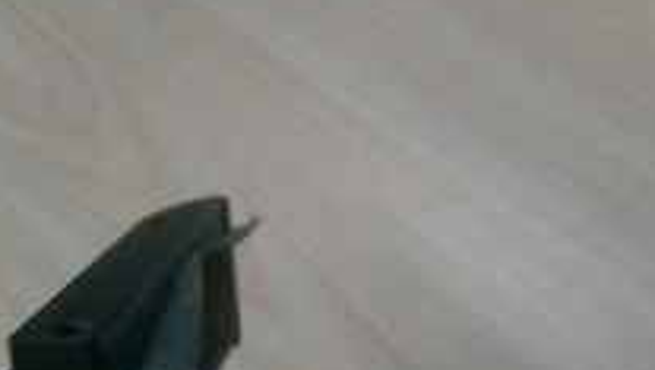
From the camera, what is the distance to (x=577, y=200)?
14.1 cm

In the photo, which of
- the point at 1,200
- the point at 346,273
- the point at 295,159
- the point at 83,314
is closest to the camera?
the point at 83,314

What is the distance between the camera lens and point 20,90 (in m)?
0.212

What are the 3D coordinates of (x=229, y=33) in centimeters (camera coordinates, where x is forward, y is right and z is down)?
(20.0, -2.7, -4.3)

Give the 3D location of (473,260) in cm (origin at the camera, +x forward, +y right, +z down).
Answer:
(14.1, 3.1, 1.6)

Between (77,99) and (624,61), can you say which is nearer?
(624,61)

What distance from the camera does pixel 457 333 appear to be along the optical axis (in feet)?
0.439

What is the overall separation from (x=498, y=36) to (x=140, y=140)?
0.096 m

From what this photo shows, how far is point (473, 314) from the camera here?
0.135m

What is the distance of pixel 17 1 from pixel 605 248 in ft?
0.651

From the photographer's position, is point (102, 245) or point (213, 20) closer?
point (102, 245)

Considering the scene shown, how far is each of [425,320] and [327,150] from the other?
5.1cm

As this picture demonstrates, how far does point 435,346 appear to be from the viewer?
0.134 metres

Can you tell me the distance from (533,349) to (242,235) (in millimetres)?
67

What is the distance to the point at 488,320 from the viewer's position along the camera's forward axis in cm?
13.3

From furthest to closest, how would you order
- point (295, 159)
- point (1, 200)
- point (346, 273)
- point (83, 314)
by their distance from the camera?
1. point (1, 200)
2. point (295, 159)
3. point (346, 273)
4. point (83, 314)

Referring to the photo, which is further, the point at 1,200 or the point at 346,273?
the point at 1,200

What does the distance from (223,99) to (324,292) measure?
0.065 meters

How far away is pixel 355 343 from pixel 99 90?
110 millimetres

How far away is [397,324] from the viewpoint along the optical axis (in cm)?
13.9

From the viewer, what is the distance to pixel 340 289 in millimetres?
147

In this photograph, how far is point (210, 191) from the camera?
0.171 m

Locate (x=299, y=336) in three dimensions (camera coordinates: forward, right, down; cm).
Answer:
(14.4, -0.5, 3.1)
